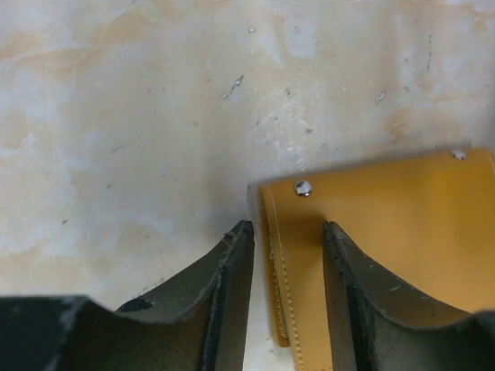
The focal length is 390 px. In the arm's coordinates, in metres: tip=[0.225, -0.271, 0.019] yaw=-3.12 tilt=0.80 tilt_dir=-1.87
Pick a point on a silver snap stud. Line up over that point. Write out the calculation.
Silver snap stud: at (303, 188)
Spot straight below the gripper: (285, 231)
Gap right in the picture: about 0.007 m
Gap up in the picture: about 0.017 m
Picture right, in the arm's axes = (cos(yaw), sin(yaw)) = (cos(-3.12), sin(-3.12)) = (-1.000, -0.022)
Picture up, in the arm's axes = (-sin(yaw), cos(yaw)) = (0.022, -1.000)
Move = gap right * picture right + gap up * picture up = 0.007 * (-1.000, -0.022) + 0.017 * (0.022, -1.000) = (-0.007, -0.017) m
Goal = tip + move = (0.225, -0.271) + (-0.007, -0.017) = (0.218, -0.288) m
Distance to move = sqrt((-0.007)^2 + (-0.017)^2) = 0.018 m
Lined up before the move (within 0.02 m)? 0.018 < 0.02, so yes
